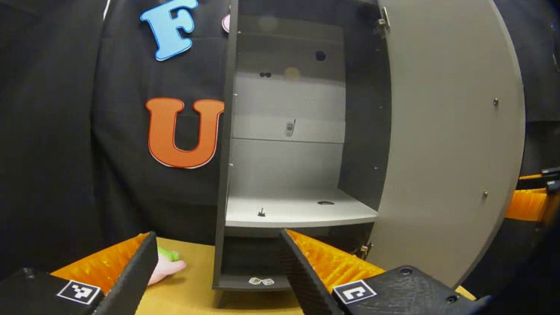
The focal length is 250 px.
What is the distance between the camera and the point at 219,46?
0.854 m

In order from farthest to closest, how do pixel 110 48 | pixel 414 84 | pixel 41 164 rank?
pixel 110 48 → pixel 41 164 → pixel 414 84

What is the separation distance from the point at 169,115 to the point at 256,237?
23.06 inches

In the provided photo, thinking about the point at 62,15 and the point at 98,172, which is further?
the point at 98,172

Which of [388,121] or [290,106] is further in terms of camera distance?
[290,106]

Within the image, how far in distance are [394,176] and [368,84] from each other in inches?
11.18

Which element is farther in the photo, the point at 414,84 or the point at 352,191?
the point at 352,191

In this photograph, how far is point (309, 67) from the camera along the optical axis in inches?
27.75

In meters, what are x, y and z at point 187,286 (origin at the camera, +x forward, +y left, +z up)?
(0.590, 0.243, -0.450)

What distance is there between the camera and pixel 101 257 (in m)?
0.090

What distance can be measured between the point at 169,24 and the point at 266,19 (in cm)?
48.0

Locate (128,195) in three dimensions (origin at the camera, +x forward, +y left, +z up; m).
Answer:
(0.877, 0.639, -0.210)

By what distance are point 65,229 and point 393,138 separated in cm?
118.0

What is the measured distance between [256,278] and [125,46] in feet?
3.497

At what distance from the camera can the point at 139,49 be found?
785 millimetres

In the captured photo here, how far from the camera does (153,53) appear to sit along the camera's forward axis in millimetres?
813

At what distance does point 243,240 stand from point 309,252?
0.626 metres

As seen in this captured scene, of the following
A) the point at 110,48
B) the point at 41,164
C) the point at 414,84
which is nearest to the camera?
the point at 414,84

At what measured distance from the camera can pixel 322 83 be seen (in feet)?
2.357

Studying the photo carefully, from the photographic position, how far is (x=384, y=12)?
435 mm

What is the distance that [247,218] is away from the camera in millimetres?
470

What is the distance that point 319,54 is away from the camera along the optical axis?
2.308 feet

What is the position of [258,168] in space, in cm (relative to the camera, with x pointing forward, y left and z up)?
(73.2, 6.5, -4.0)
